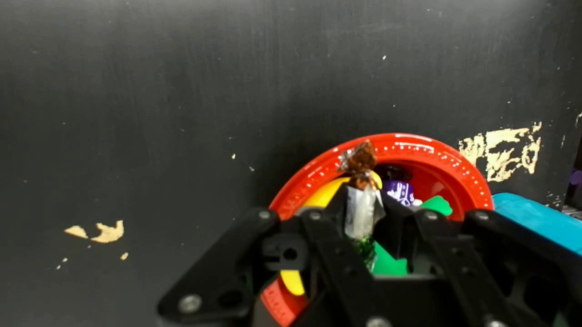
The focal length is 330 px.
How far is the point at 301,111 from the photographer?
0.798 feet

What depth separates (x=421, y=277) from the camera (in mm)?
95

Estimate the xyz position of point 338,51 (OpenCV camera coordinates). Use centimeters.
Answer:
(3.1, -7.9, 23.3)

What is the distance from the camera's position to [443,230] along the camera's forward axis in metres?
0.116

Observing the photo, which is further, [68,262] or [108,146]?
[68,262]

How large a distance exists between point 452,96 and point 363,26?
90 millimetres

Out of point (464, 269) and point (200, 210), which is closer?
point (464, 269)

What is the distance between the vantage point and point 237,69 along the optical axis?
0.226 m

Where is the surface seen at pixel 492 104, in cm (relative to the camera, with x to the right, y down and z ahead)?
(15.8, -4.8, 26.6)

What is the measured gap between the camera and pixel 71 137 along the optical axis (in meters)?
0.224

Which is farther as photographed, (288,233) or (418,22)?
(418,22)

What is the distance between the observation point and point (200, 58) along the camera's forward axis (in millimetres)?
220

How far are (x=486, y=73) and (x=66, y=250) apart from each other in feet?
1.140

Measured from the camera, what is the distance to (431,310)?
8.4 cm

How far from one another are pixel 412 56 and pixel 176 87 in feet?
0.553

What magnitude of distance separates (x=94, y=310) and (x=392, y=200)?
26.7 centimetres

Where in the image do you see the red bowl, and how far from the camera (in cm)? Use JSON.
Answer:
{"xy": [427, 152], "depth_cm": 20.6}

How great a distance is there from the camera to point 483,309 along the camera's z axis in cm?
7.3
